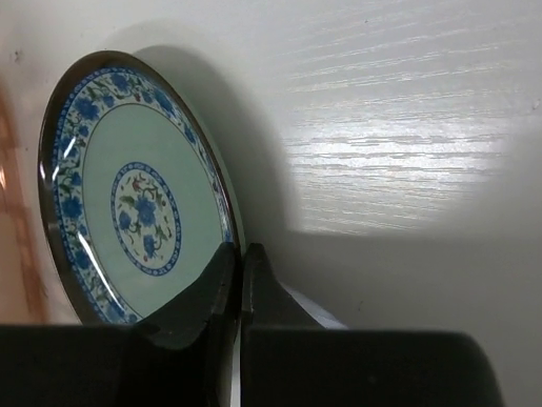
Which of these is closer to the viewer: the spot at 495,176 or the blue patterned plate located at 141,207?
spot at 495,176
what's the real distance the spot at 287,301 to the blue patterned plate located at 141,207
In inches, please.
4.6
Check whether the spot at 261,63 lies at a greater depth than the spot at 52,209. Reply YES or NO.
NO.
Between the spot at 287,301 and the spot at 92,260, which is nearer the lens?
spot at 287,301
